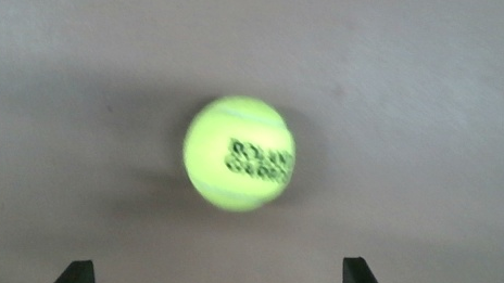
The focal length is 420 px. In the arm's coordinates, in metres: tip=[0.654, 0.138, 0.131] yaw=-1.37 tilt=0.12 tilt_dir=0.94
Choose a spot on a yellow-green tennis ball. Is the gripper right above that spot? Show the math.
Yellow-green tennis ball: pixel (238, 142)
Where the gripper would land: (238, 211)
Offset right in the image ≈ 0.002 m
Offset up in the image ≈ 0.043 m
Image right, in the arm's axes = (cos(yaw), sin(yaw)) = (cos(-1.37), sin(-1.37)) = (0.199, -0.980)
Image up, in the arm's axes = (-sin(yaw), cos(yaw)) = (0.980, 0.199)
Move = offset right × image right + offset up × image up = 0.002 × (0.199, -0.980) + 0.043 × (0.980, 0.199) = (0.043, 0.007) m
New position = tip + move = (0.654, 0.138) + (0.043, 0.007) = (0.697, 0.145) m
Length of the move = √(0.043² + 0.007²) = 0.044 m
Lined up (within 0.02 m)? 0.044 ≥ 0.02, so no
